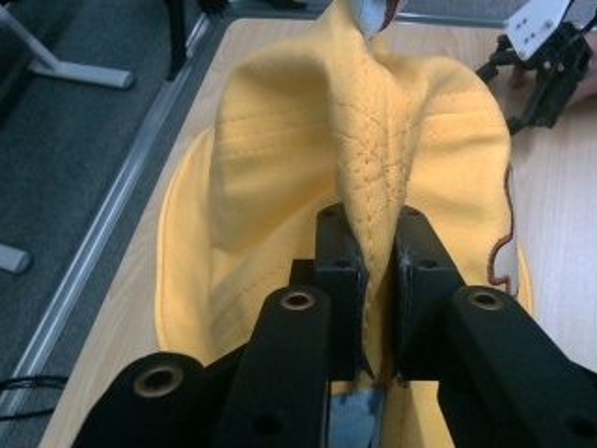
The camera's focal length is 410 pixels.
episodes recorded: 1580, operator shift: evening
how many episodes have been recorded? 1580 episodes
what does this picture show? a black gripper is pinching a piece of stitched yellow fabric that looks like a hat, above a light wooden table with a dark carpet off to the side.
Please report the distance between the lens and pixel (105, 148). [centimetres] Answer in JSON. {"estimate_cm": 150.6}
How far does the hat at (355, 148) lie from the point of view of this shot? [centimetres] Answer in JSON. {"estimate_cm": 8.8}
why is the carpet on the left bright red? it isn't red, the carpet is a dark grey-blue.
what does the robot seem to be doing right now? it seems to be gripping and handling a yellow fabric item on the table.
